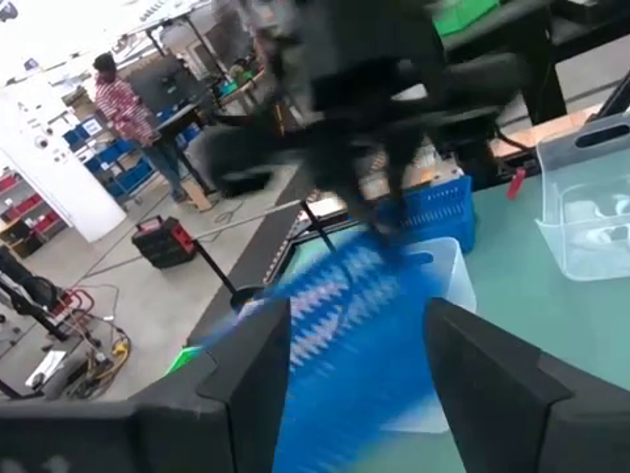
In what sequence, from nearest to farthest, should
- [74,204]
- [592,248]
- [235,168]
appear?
1. [235,168]
2. [592,248]
3. [74,204]

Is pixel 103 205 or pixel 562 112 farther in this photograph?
pixel 103 205

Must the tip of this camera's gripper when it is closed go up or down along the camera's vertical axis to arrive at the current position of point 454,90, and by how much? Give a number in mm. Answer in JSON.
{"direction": "up", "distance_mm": 100}

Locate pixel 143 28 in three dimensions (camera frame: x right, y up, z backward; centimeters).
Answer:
(-187.9, 228.2, -467.2)

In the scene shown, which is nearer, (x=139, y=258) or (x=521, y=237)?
(x=521, y=237)

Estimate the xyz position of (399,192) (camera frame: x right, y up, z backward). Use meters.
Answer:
(0.049, 0.025, -0.244)

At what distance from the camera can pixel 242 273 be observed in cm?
290.4

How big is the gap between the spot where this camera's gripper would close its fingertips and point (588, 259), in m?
0.41

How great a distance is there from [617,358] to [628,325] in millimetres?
37

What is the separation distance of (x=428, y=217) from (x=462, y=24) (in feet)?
1.71

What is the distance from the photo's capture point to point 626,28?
781 mm

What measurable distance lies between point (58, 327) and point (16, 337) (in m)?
0.84

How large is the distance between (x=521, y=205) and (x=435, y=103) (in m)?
0.42

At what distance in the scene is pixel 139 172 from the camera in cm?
534.8

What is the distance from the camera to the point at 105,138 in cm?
497.3

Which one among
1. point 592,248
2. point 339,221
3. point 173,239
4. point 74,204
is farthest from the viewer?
point 74,204

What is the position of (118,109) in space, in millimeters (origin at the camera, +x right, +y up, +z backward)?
(-1740, 1123, -3779)

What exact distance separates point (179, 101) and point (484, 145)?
3890mm

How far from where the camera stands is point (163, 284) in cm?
350.1

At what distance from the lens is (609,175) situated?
20.77 inches

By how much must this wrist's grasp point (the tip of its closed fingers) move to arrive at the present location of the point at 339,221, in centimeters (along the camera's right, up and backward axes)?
(3.5, 4.9, -70.8)

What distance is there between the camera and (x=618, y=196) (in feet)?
1.65

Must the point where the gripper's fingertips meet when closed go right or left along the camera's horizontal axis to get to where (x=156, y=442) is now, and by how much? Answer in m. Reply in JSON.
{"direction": "left", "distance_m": 0.026}

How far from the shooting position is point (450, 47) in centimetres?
89.9

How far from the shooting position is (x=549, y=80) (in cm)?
91.6

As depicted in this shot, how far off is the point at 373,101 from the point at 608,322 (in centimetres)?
32.8

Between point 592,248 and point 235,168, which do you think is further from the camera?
point 592,248
